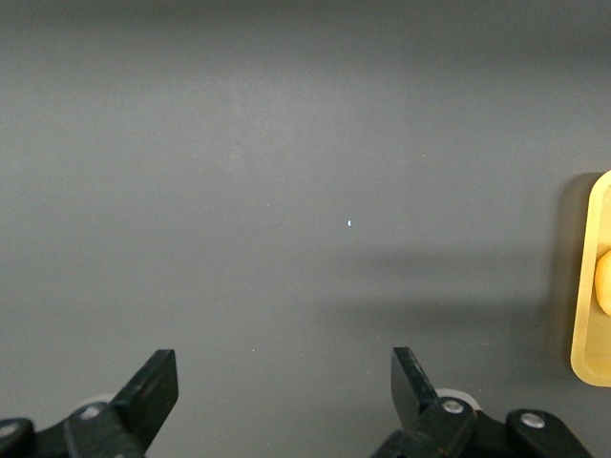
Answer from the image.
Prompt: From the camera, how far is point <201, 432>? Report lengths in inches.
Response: 21 inches

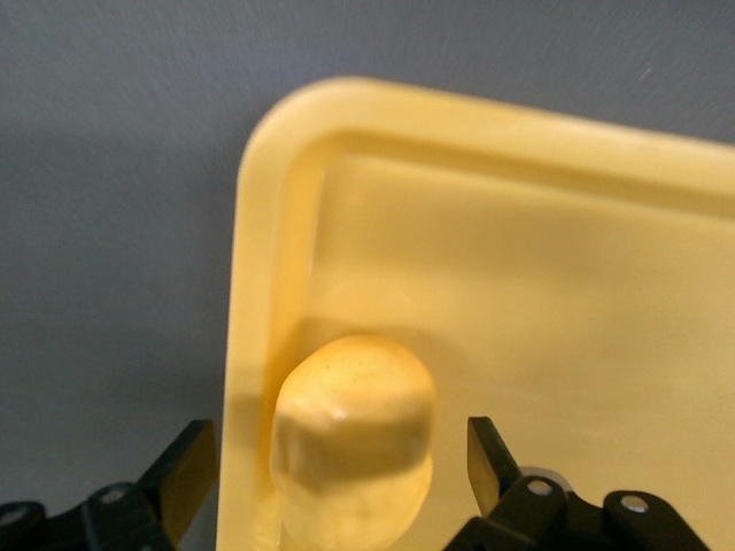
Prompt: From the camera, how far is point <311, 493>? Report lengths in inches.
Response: 6 inches

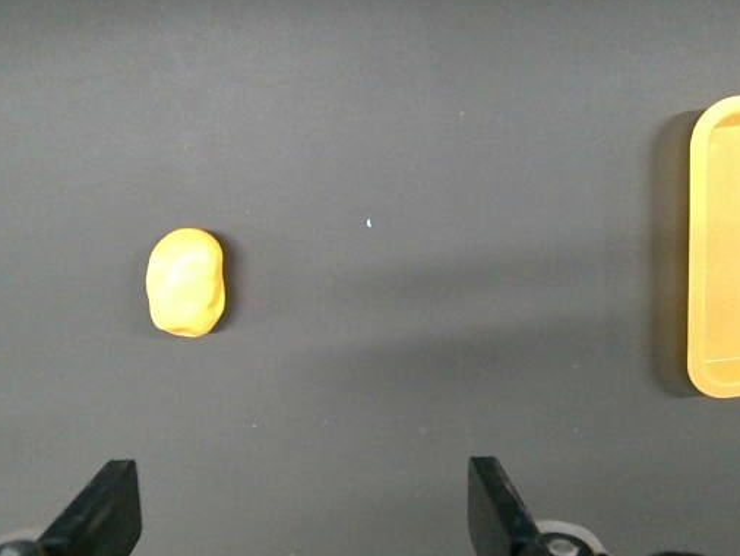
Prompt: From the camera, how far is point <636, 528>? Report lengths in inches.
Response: 23 inches

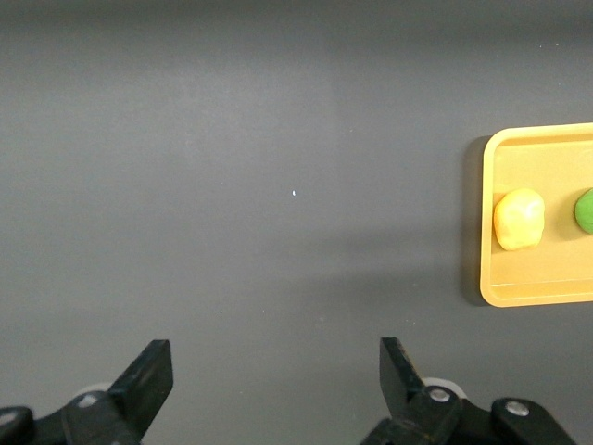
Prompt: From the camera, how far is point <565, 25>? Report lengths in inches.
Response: 20 inches

